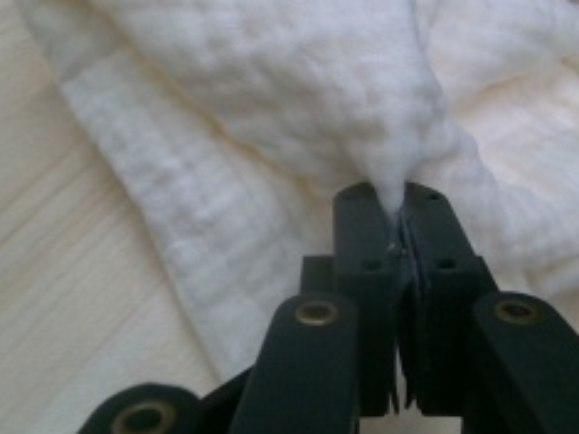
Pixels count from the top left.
**Question:** What is the depth value of the spot at (442, 77)?
a) 3.7 inches
b) 5.3 inches
**Answer:** b

**Question:** Of the two, the spot at (109, 405) and the cloth at (306, 55), which one is farther back?
a) the spot at (109, 405)
b) the cloth at (306, 55)
**Answer:** b

**Question:** Could you tell me how far apart the spot at (109, 405) and the cloth at (306, 55) really are?
a) 5.4 inches
b) 2.6 inches
c) 11.1 inches
**Answer:** b

**Question:** The spot at (277, 213) and the spot at (178, 136): distance?
**Answer:** 1.0 inches.

**Question:** What's the z-distance of the spot at (178, 136) from the camera?
a) 4.4 inches
b) 7.2 inches
**Answer:** a

